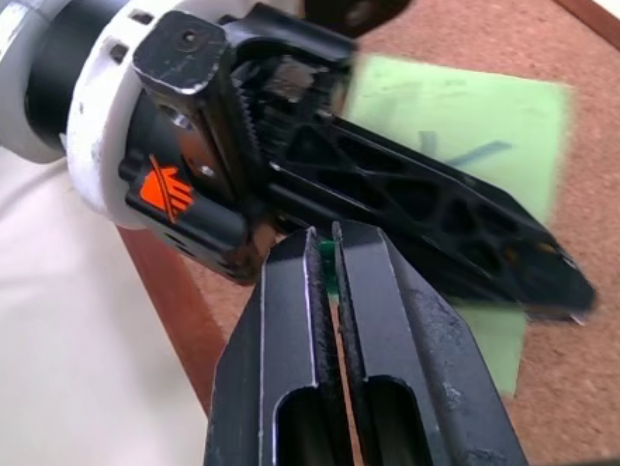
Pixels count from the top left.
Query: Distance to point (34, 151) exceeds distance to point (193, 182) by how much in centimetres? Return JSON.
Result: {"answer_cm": 2.6}
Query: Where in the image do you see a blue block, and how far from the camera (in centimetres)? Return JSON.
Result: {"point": null, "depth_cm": null}
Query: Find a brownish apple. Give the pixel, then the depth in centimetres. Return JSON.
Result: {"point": null, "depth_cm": null}
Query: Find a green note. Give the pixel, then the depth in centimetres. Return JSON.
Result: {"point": [454, 130], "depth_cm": 15.6}
